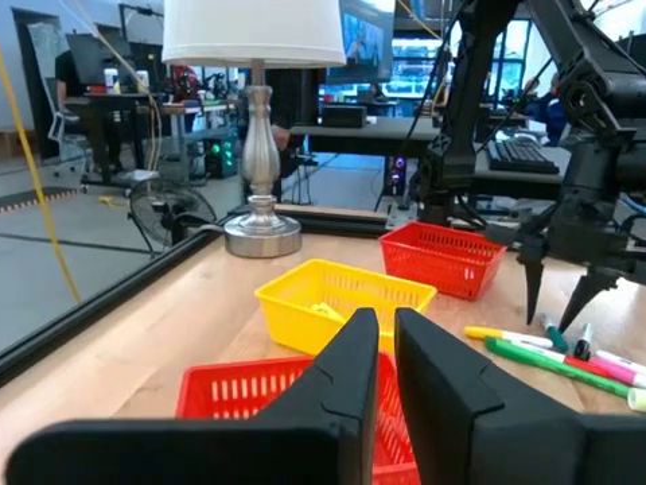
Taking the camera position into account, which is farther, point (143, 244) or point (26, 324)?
point (143, 244)

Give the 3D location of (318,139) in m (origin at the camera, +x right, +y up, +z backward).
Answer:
(-0.012, 0.282, -1.203)

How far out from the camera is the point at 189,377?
309mm

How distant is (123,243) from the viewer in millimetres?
3232

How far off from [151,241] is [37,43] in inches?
120.11

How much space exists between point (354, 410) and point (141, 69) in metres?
4.47

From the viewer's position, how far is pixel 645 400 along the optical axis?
0.35m

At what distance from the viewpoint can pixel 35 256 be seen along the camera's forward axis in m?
2.97

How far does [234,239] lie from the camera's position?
688 mm

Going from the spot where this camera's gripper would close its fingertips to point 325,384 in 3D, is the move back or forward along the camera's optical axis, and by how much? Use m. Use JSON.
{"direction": "back", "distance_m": 0.042}

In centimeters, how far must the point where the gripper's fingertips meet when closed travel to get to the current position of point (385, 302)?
37.8

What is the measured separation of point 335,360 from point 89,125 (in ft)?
14.52

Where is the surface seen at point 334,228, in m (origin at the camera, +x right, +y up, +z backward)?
(0.022, 0.026, -0.806)

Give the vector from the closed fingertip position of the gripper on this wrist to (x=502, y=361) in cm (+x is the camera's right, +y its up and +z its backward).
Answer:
(16.6, -9.9, -31.9)

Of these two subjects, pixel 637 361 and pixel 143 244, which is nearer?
pixel 637 361

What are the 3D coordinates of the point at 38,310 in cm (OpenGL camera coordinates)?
(-147.3, -35.3, -228.9)

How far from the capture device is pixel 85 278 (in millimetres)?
2672

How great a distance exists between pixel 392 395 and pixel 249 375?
0.350 ft

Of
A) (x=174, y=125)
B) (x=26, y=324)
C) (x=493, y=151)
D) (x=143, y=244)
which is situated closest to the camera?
(x=493, y=151)

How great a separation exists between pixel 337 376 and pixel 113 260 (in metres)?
3.18

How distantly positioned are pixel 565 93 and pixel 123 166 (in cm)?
435.9

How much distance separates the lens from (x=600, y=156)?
42.5 cm

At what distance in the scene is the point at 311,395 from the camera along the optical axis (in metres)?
0.06

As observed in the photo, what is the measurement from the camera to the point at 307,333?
420mm

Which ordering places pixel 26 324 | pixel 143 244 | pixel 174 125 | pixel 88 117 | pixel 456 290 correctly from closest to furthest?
pixel 456 290 < pixel 26 324 < pixel 143 244 < pixel 88 117 < pixel 174 125

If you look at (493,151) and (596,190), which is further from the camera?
(493,151)

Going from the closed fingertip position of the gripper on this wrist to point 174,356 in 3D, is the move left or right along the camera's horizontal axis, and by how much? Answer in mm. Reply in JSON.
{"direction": "left", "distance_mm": 161}
